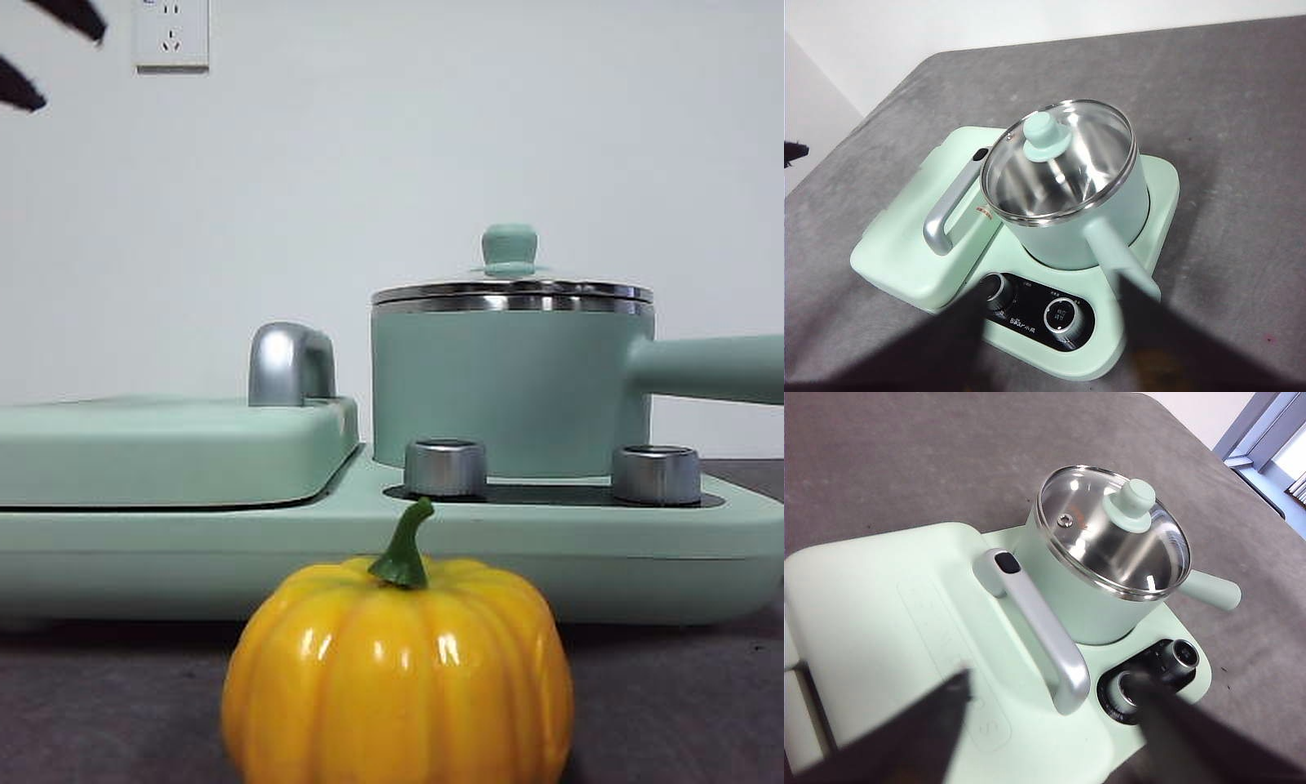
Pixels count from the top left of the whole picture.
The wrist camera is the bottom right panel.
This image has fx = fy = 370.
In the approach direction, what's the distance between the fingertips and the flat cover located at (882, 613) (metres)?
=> 0.145 metres.
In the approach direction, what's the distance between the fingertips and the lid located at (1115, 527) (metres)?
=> 0.218 metres.
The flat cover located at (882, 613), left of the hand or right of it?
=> Left.
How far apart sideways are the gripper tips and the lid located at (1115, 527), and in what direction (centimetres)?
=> Right by 5.5 centimetres.
